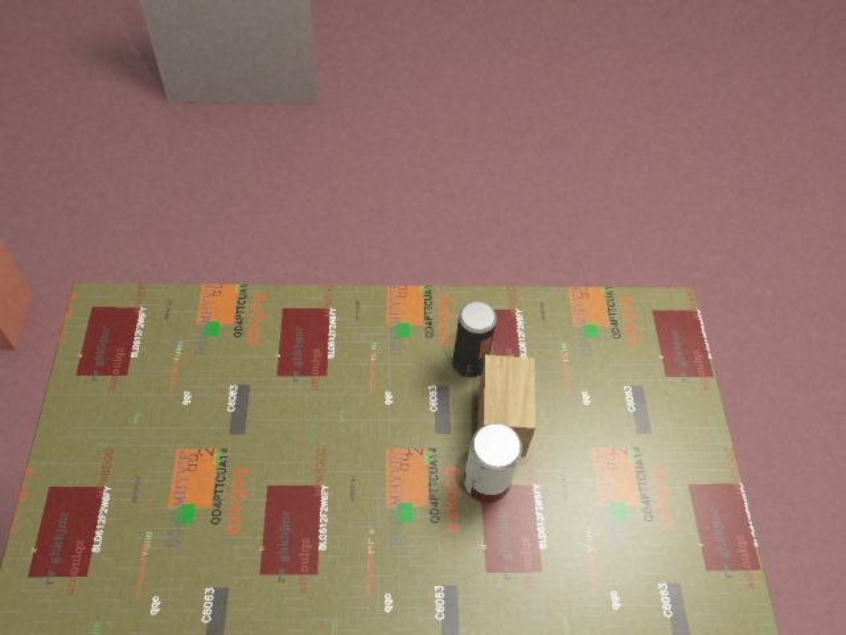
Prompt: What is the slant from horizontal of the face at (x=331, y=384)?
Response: Approx. 0 deg.

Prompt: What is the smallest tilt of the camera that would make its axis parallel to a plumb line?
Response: Approx. 33 deg.

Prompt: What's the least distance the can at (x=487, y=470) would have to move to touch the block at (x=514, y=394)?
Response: Approx. 0.8 cm.

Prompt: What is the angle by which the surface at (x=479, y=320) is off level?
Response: Approx. 0 deg.

